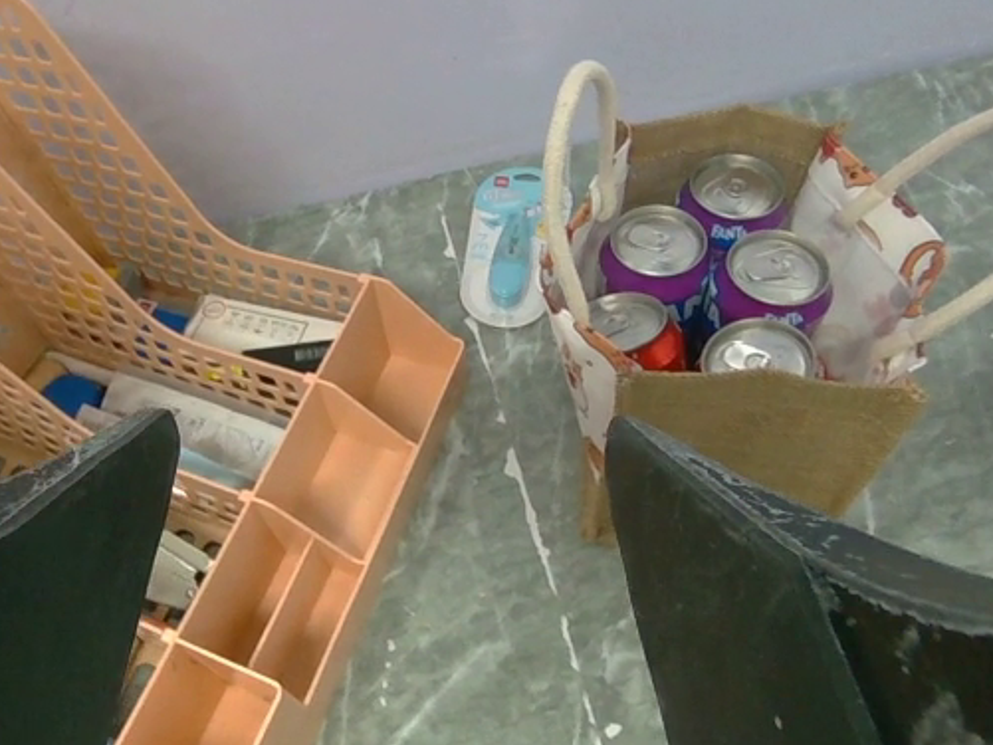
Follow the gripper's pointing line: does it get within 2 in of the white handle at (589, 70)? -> No
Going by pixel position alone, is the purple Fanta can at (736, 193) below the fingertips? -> No.
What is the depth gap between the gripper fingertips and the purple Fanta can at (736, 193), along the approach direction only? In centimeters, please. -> Depth-wise, along the approach, the purple Fanta can at (736, 193) lies in front of the fingers by 28.7 cm.
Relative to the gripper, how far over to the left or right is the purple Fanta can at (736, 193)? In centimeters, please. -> The off-center distance of the purple Fanta can at (736, 193) from the gripper centerline is 20.0 cm right.
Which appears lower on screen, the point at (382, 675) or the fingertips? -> In the frame, the point at (382, 675) appears lower than the fingertips.
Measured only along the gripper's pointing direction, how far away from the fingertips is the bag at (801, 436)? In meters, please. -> Looking down the gripper's axis, the fingertips are behind the bag at (801, 436) by 0.124 m.
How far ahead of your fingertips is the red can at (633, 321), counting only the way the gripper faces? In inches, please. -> The axial distance from the jaws to the red can at (633, 321) is 7.7 in.
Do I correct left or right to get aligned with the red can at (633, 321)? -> Horizontally, the red can at (633, 321) is offset from the gripper to the right.
